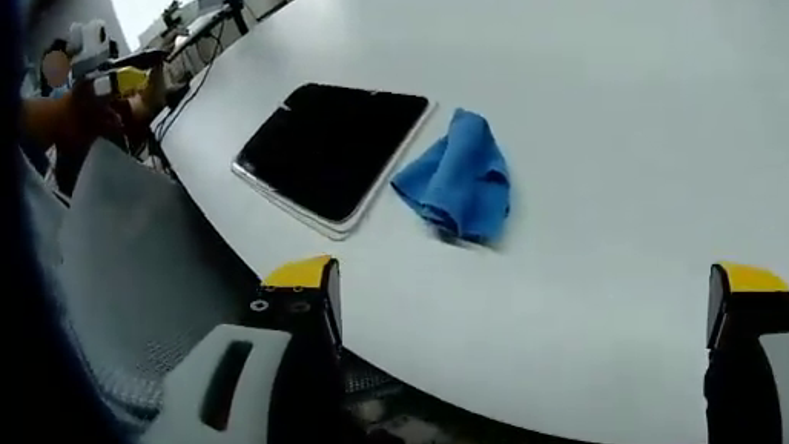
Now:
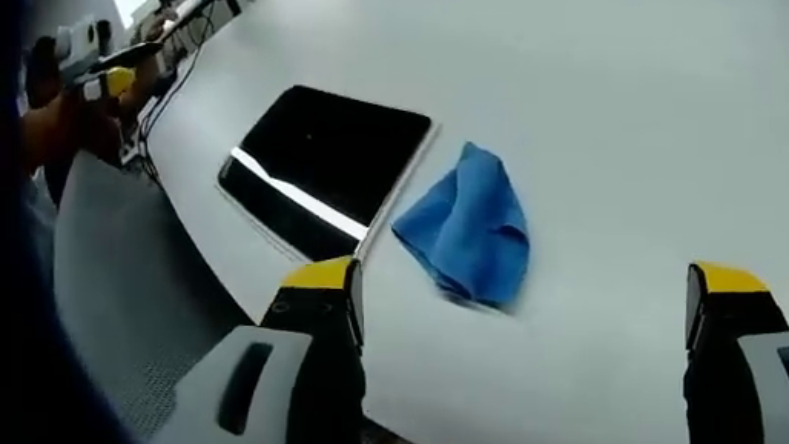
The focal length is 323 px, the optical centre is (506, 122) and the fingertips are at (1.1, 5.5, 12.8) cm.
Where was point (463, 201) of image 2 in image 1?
[452, 153]
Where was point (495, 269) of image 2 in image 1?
[479, 207]
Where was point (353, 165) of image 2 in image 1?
[358, 140]
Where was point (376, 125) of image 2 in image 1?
[379, 108]
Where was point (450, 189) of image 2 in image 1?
[442, 147]
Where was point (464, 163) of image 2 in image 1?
[454, 124]
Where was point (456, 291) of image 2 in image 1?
[445, 223]
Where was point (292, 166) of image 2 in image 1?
[303, 146]
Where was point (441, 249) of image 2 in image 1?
[433, 187]
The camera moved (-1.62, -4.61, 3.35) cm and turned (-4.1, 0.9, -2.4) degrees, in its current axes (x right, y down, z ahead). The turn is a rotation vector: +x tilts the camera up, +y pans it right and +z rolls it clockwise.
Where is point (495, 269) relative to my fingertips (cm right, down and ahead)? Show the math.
Same point in image 1: (479, 207)
Lens distortion: too large to triangulate
Estimated depth ≈ 17.9 cm
Right of the camera ≈ -0.7 cm
Down from the camera ≈ 8.8 cm
Offset = (right, down, depth) − fingertips = (-0.7, 8.8, 17.9) − (1.1, 5.5, 12.8) = (-1.8, 3.3, 5.1) cm
Is that point where the fingertips would close? no
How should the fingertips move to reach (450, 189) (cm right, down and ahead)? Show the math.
Same point in image 1: (442, 147)
Lens distortion: small
Corrected for the turn = (442, 147) rotated by (4.1, -0.9, 2.4) degrees = (436, 121)
Disparity in y = 121 − 189 = -68 px
Pixels from centre = 121 − 122 = -1 px
Depth = (focal length × move down − pixels from centre × move ahead) ÷ disparity = (323 × (-4.61) − (-1) × 3.35) ÷ (-68) = (-1489.03 − (-3.35)) ÷ (-68) = -1485.68 ÷ (-68) = 21.8 cm
Right of the camera ≈ -3.9 cm
Down from the camera ≈ 4.7 cm
Offset = (right, down, depth) − fingertips = (-3.9, 4.7, 21.8) − (1.1, 5.5, 12.8) = (-5.0, -0.8, 9.0) cm
Is that point where the fingertips would close? no
